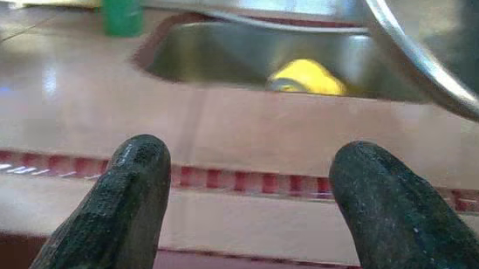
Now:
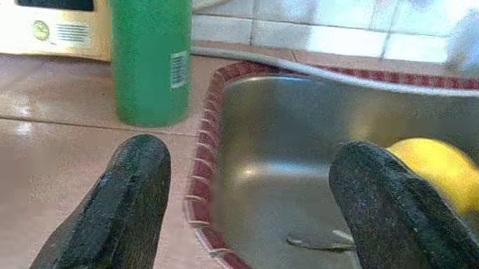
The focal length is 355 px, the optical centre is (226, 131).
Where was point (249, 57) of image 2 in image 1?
[194, 10]
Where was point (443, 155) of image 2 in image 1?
[309, 68]
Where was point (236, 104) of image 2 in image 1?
[180, 37]
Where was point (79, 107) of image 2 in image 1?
[83, 29]
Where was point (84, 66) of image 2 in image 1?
[86, 13]
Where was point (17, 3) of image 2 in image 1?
out of view
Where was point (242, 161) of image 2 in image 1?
[189, 77]
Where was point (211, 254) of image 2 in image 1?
[135, 70]
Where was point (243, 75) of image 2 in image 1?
[188, 21]
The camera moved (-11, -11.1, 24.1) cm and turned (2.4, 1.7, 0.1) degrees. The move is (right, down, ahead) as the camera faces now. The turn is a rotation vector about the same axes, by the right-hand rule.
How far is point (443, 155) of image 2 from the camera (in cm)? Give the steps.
In image 1: (309, 68)
Lens distortion: small
Without the rotation = (309, 68) rotated by (-2.4, -1.7, -0.1) degrees = (297, 83)
Disparity in x = 297 − 443 = -146 px
Pixels from centre = 297 − 226 = 71 px
Depth = (focal length × move right − pixels from centre × move ahead) ÷ disparity = (355 × (-11) − 71 × 24.1) ÷ (-146) = (-3905 − 1711.1) ÷ (-146) = -5616.1 ÷ (-146) = 38.5 cm
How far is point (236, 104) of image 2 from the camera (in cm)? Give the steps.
In image 1: (180, 37)
Lens distortion: small
Without the rotation = (180, 37) rotated by (-2.4, -1.7, -0.1) degrees = (170, 52)
Disparity in x = 170 − 236 = -66 px
Pixels from centre = 170 − 226 = -56 px
Depth = (focal length × move right − pixels from centre × move ahead) ÷ disparity = (355 × (-11) − (-56) × 24.1) ÷ (-66) = (-3905 − (-1349.6)) ÷ (-66) = -2555.4 ÷ (-66) = 38.7 cm
